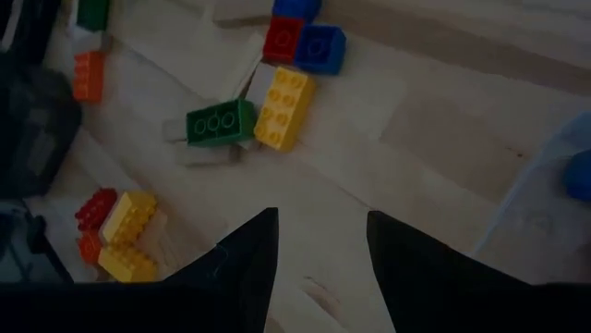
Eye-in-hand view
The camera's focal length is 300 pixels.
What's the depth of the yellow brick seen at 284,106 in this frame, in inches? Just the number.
9.8
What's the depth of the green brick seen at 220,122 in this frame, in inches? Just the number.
10.3
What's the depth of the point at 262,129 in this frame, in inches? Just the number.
9.9
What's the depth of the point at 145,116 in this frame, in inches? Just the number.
14.4
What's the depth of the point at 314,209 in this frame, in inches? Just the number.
9.9
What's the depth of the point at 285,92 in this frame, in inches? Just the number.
9.8
